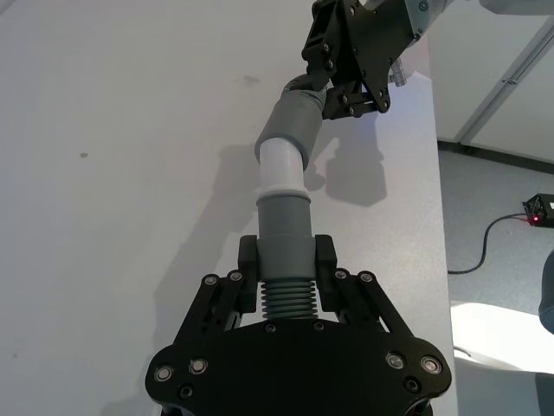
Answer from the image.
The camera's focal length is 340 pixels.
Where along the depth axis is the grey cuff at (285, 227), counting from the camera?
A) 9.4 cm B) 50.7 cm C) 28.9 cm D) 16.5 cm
D) 16.5 cm
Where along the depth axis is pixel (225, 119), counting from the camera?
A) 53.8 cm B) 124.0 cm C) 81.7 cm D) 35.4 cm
D) 35.4 cm
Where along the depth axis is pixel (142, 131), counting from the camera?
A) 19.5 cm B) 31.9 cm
B) 31.9 cm
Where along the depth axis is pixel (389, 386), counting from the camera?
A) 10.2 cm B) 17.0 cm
A) 10.2 cm
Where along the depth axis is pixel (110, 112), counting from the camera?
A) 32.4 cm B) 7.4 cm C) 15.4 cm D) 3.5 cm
A) 32.4 cm
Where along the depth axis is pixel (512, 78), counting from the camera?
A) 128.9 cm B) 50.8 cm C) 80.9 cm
A) 128.9 cm
